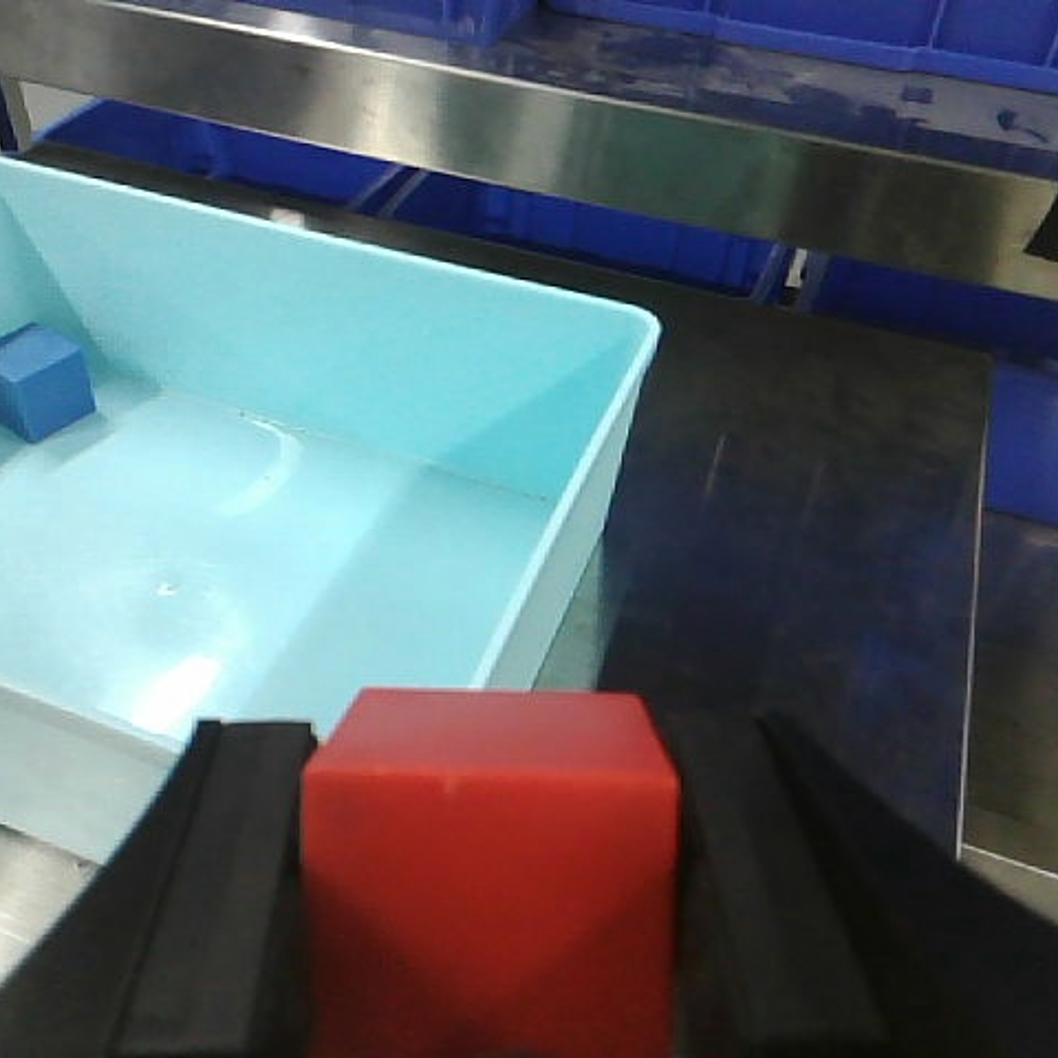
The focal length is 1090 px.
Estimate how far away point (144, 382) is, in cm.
52.6
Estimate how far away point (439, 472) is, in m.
0.487
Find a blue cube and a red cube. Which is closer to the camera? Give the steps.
Blue cube: at (34, 382), depth: about 47.7 cm
Red cube: at (490, 871), depth: about 9.7 cm
Comparison: 9.7 < 47.7
Answer: red cube
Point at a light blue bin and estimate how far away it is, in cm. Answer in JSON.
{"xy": [585, 497], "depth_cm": 35.8}
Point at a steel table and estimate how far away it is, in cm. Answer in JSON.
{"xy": [816, 508], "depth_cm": 48.5}
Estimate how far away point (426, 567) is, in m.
0.443
